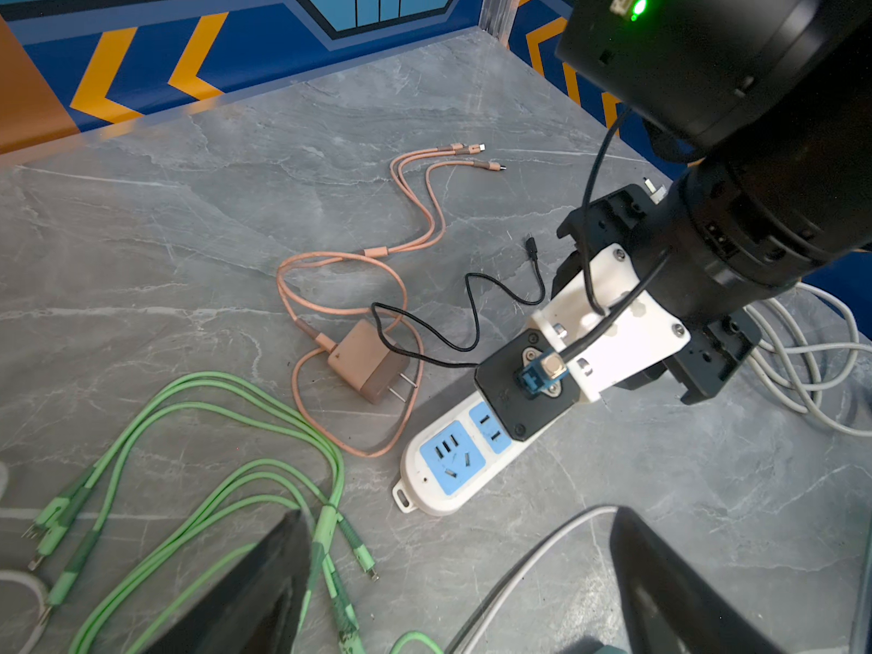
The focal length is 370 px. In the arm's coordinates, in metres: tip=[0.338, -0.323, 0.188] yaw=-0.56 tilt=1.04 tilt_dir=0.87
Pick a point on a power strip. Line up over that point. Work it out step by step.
Power strip: at (462, 448)
Going straight down, the gripper lands at: (403, 549)
Gap right in the image ≈ 0.031 m
Gap up in the image ≈ 0.054 m
Image right, in the arm's axes = (cos(yaw), sin(yaw)) = (cos(-0.56), sin(-0.56)) = (0.847, -0.531)
Image up, in the arm's axes = (-sin(yaw), cos(yaw)) = (0.531, 0.847)
Move = gap right * image right + gap up * image up = 0.031 * (0.847, -0.531) + 0.054 * (0.531, 0.847) = (0.055, 0.029) m
Goal = tip + move = (0.338, -0.323) + (0.055, 0.029) = (0.393, -0.294) m
Length of the move = sqrt(0.055^2 + 0.029^2) = 0.062 m
Lined up before moving (within 0.02 m)? 0.062 >= 0.02, so no
